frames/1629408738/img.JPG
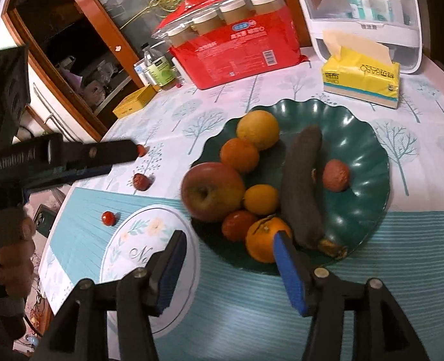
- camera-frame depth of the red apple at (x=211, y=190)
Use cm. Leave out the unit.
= 18.7
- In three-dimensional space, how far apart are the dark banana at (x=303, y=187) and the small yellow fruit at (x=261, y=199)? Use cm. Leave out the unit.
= 4.2
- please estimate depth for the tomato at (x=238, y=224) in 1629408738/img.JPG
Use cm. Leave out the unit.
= 18.0
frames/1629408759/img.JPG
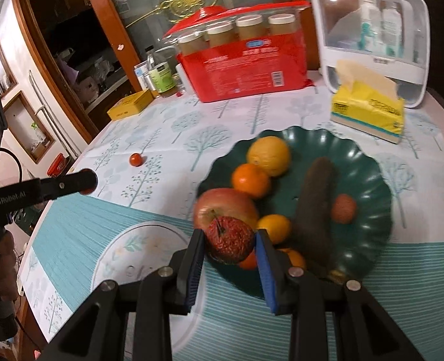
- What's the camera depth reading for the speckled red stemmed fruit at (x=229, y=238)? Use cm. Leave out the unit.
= 10.9
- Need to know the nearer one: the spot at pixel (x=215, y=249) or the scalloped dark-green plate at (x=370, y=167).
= spot at pixel (x=215, y=249)
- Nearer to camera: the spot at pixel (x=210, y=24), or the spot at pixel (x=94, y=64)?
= spot at pixel (x=210, y=24)
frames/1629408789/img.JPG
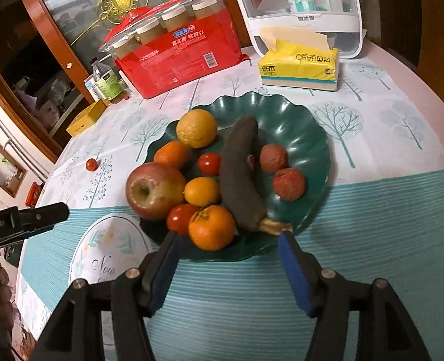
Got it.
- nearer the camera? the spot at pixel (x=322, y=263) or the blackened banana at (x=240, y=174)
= spot at pixel (x=322, y=263)
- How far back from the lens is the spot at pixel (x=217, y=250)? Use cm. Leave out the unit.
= 16.2
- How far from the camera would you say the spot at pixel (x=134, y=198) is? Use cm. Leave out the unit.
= 18.8
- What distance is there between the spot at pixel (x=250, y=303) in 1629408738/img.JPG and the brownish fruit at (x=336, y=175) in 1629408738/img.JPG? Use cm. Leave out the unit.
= 15.0
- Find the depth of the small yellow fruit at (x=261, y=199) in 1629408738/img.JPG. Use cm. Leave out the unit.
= 18.6
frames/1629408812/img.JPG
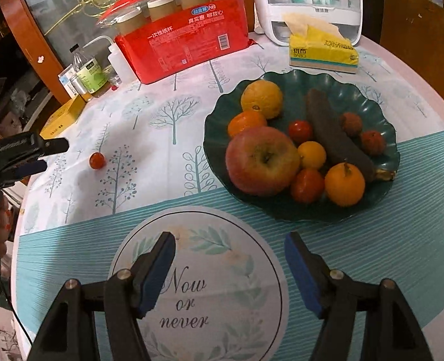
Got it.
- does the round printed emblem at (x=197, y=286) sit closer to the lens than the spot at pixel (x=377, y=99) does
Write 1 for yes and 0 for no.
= 1
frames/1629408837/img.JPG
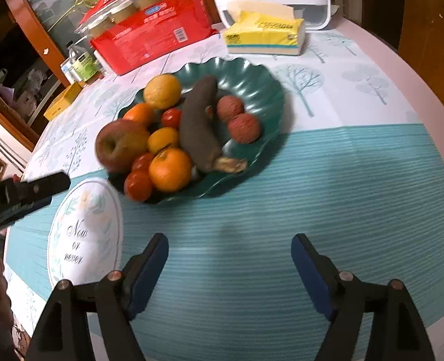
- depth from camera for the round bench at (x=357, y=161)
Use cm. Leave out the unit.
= 16.1
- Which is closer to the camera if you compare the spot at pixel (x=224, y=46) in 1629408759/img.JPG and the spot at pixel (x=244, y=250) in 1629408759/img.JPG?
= spot at pixel (x=244, y=250) in 1629408759/img.JPG
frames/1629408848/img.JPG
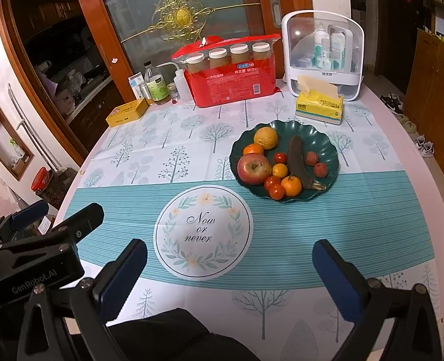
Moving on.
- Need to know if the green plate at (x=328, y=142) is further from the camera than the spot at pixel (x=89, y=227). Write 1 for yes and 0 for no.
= 1
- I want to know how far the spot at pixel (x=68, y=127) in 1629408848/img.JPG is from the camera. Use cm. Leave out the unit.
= 109.9
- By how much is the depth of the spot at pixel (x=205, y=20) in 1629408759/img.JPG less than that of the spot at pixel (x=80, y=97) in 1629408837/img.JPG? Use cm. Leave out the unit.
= 18.7
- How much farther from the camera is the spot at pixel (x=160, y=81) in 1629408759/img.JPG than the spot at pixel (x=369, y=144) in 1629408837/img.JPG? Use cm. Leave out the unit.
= 42.4
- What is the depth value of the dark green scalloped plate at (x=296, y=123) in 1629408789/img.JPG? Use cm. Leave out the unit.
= 22.2
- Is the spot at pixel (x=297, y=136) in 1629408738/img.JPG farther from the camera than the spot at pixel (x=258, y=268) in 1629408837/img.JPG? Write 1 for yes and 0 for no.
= 1
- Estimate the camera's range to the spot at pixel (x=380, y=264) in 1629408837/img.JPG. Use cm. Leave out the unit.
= 11.3
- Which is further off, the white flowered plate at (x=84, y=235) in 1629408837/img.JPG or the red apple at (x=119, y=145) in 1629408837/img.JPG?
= white flowered plate
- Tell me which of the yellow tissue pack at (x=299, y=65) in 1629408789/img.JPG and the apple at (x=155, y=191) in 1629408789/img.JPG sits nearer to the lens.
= apple
